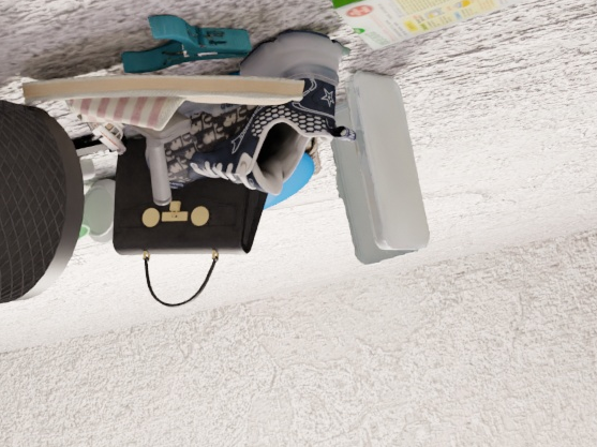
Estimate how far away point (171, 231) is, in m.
1.096
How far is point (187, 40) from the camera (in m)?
0.879
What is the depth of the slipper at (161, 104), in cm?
91.6
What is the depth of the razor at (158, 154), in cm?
102.8
